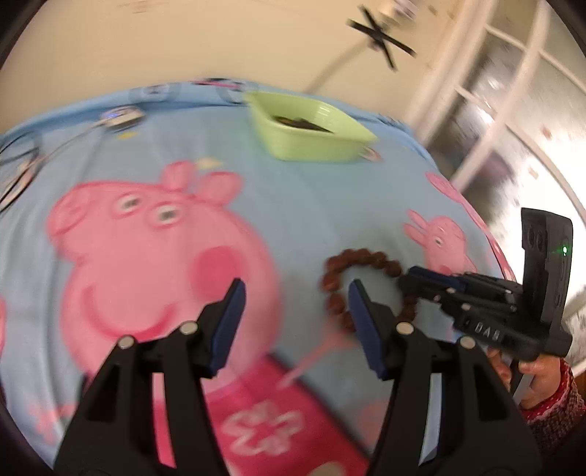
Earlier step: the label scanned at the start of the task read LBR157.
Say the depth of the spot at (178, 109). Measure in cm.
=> Roughly 31.3 cm.
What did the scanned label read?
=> The scanned label read LBR157.
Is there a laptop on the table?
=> No, there isn't.
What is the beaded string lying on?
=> The blue and pink patterned cloth.
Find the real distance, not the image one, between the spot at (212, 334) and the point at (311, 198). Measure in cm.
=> They're about 19.5 cm apart.
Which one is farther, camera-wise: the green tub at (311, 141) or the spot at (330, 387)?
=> Farther: the green tub at (311, 141)
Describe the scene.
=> A table is covered with a blue cloth printed with pink cartoon pigs. A string of brown beads lies on it near a black gripper, and a light green tub sits at the far end. On the right, a person's hand is holding another black gripper-like device.
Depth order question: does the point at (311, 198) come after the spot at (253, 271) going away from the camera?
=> Yes
